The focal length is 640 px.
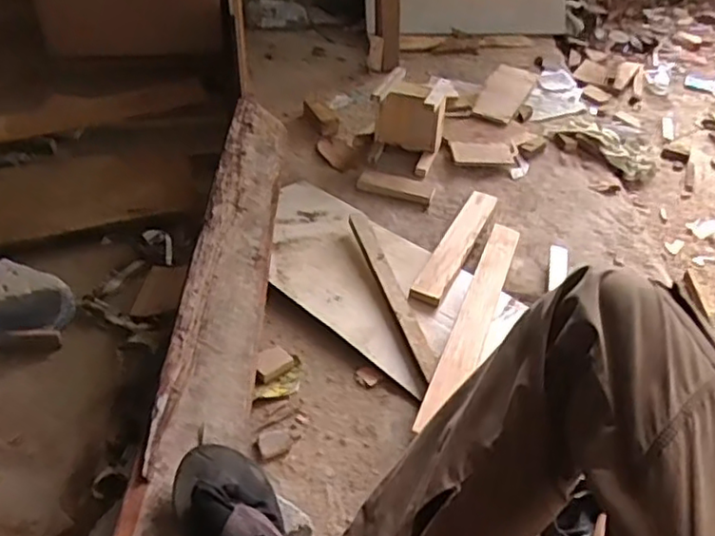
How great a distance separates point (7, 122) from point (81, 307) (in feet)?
1.478

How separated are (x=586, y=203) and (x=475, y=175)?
23.3cm

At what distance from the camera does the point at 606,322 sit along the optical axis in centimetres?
51.2

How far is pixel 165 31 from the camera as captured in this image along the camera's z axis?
1.498m

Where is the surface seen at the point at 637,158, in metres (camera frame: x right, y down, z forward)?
(0.647, -0.254, 1.480)

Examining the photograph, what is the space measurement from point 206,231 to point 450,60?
3.415 ft

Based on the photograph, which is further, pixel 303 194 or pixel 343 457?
pixel 303 194

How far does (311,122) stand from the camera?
4.693ft

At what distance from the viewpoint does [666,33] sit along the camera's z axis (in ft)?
6.954

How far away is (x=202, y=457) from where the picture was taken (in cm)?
65.6

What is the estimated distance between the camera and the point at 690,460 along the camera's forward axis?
0.444 m

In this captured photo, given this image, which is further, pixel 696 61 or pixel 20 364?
pixel 696 61

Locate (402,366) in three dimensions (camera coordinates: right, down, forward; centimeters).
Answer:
(6.6, 14.4, 94.0)

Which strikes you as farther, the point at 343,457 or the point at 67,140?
the point at 67,140

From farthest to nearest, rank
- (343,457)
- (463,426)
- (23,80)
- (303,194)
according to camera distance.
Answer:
(23,80) → (303,194) → (343,457) → (463,426)

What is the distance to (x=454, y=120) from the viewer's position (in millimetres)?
1470

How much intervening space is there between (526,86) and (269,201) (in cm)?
85.8

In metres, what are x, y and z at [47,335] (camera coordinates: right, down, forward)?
(-0.453, 0.099, 0.935)

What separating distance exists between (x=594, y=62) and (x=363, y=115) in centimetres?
83.3

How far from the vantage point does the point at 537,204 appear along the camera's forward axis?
1299 mm

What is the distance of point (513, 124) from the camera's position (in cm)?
151.1

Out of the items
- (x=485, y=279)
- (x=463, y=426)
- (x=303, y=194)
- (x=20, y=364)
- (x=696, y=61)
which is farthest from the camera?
(x=696, y=61)

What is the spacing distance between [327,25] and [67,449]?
1.399 metres
